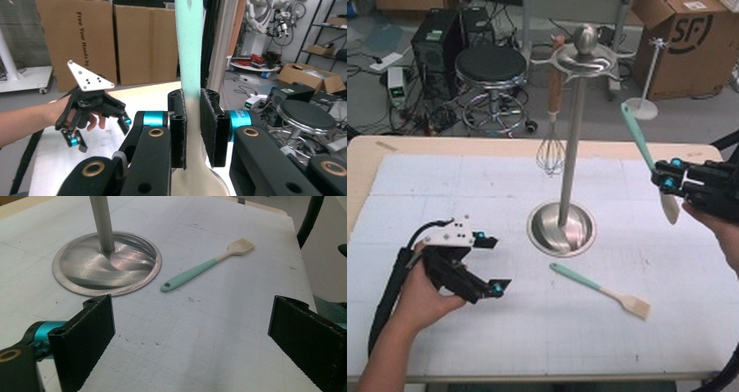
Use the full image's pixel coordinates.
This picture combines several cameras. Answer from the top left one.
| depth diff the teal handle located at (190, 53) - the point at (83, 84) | -0.24 m |
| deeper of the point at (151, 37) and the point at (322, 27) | the point at (322, 27) |
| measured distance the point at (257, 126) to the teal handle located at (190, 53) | 0.05 m |
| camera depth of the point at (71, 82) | 1.92 m |
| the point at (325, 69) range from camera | 2.83 m |
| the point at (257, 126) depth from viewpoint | 0.07 m |
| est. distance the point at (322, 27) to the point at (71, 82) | 3.64 m |
